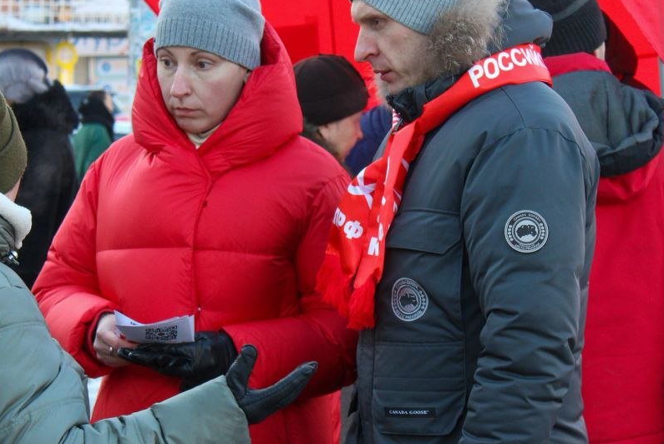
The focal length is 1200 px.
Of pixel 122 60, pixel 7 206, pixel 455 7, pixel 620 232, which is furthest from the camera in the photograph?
pixel 122 60

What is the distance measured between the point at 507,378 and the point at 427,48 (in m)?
0.73

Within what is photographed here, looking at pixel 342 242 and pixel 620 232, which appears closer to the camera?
pixel 342 242

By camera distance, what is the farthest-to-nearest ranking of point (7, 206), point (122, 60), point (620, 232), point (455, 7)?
1. point (122, 60)
2. point (620, 232)
3. point (455, 7)
4. point (7, 206)

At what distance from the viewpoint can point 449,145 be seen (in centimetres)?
237

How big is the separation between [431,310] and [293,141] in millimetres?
835

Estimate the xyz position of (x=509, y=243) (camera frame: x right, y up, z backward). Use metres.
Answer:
(0.32, -0.04, -2.20)

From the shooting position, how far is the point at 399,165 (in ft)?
8.03

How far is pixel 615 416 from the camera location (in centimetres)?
329

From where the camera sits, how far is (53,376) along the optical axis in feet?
6.61

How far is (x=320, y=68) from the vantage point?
450cm

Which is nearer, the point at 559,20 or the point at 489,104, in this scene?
the point at 489,104

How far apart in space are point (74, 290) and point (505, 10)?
4.24 ft

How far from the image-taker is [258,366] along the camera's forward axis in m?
2.73

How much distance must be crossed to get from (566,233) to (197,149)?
1.04 metres

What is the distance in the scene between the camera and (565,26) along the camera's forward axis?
3.44 metres

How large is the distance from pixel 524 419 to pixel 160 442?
650 mm

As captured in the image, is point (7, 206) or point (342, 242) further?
point (342, 242)

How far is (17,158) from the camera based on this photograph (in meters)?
2.18

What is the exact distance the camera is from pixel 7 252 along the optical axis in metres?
2.13

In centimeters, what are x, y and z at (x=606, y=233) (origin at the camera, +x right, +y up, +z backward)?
(76, -3, -334)

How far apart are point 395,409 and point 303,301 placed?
2.08 feet

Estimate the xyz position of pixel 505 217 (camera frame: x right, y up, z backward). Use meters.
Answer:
(0.32, 0.01, -2.22)
